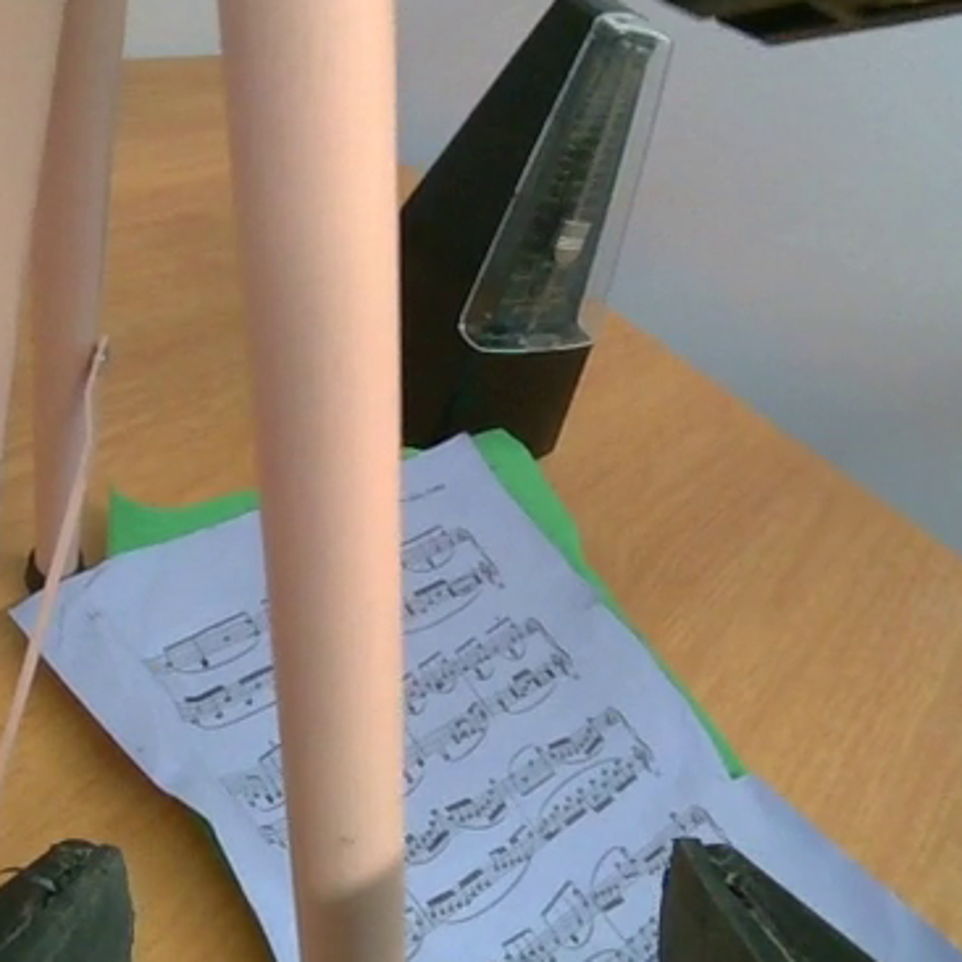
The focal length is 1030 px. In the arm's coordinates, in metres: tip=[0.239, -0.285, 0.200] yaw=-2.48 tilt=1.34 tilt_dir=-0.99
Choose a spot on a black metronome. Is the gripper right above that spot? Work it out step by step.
Black metronome: pixel (516, 214)
Going straight down, the gripper lands at: (361, 951)
Error right in the picture ≈ 0.073 m
Error up in the picture ≈ 0.365 m
Picture right, in the arm's axes = (cos(yaw), sin(yaw)) = (cos(-2.48), sin(-2.48)) = (-0.789, -0.614)
Picture up, in the arm's axes = (-sin(yaw), cos(yaw)) = (0.614, -0.789)
Move = error right × picture right + error up × picture up = 0.073 × (-0.789, -0.614) + 0.365 × (0.614, -0.789) = (0.167, -0.333) m
Goal = tip + move = (0.239, -0.285) + (0.167, -0.333) = (0.406, -0.618) m
Distance to move = √(0.167² + (-0.333)²) = 0.373 m
Lined up (within 0.02 m)? 0.373 ≥ 0.02, so no
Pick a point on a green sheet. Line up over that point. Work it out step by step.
Green sheet: pixel (137, 524)
Going straight down, the gripper lands at: (361, 951)
Error right in the picture ≈ -0.040 m
Error up in the picture ≈ 0.237 m
Picture right, in the arm's axes = (cos(yaw), sin(yaw)) = (cos(-2.48), sin(-2.48)) = (-0.789, -0.614)
Picture up, in the arm's axes = (-sin(yaw), cos(yaw)) = (0.614, -0.789)
Move = error right × picture right + error up × picture up = -0.040 × (-0.789, -0.614) + 0.237 × (0.614, -0.789) = (0.177, -0.162) m
Goal = tip + move = (0.239, -0.285) + (0.177, -0.162) = (0.416, -0.447) m
Distance to move = √(0.177² + (-0.162)²) = 0.240 m
Lined up before the move (within 0.02 m)? 0.240 ≥ 0.02, so no
